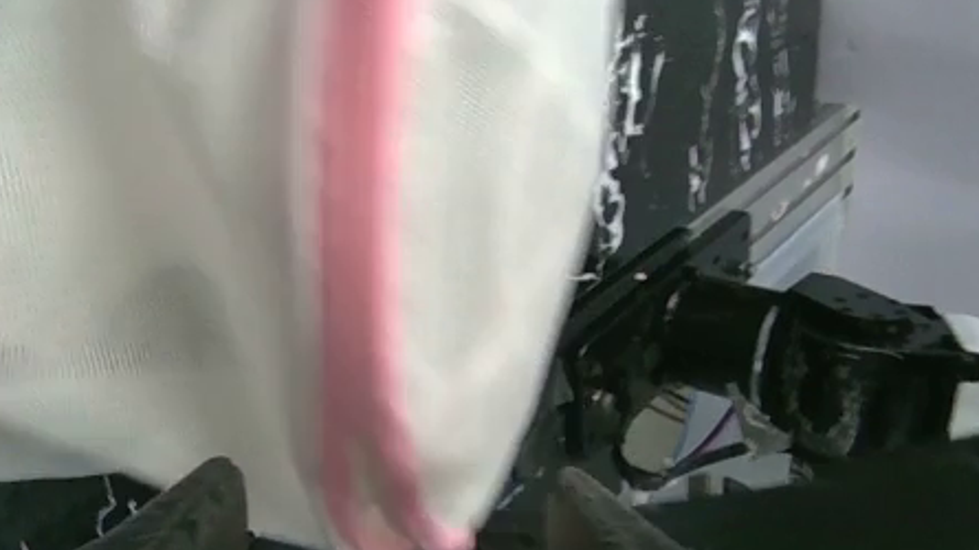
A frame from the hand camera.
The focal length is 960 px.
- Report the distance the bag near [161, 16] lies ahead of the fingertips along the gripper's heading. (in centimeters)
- About 4.6 cm.
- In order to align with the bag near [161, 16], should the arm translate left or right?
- Left.
